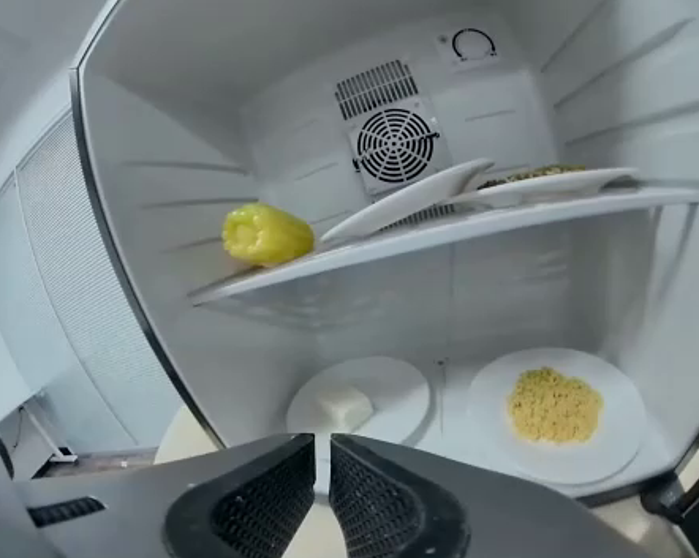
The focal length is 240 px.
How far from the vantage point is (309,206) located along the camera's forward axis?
29.8 cm

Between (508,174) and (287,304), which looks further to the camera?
(287,304)

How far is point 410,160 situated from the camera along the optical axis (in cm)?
24.8

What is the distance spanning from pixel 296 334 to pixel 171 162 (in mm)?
240

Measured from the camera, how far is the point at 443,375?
243 mm

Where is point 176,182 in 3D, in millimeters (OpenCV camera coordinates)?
(-153, -94, 182)

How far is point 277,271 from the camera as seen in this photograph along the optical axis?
14.5cm

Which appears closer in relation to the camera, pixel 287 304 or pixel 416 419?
pixel 416 419

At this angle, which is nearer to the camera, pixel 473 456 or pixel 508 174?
pixel 473 456

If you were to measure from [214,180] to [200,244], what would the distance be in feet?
0.259

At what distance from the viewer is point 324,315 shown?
13.11 inches

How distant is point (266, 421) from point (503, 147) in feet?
1.244

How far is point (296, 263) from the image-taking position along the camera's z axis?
0.147 meters

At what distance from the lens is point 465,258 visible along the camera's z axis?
0.265m

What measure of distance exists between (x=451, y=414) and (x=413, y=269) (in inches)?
6.53

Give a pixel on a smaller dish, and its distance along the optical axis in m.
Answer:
[400, 381], 0.239 m

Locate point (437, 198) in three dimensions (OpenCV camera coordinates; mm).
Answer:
(53, -49, 142)

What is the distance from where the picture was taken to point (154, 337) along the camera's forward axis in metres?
0.146
